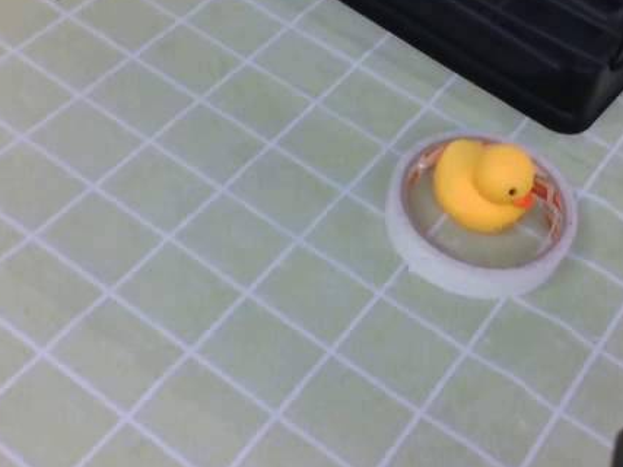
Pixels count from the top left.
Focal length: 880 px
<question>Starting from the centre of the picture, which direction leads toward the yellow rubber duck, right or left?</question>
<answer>right</answer>
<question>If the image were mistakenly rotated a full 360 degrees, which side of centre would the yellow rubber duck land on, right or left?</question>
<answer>right</answer>
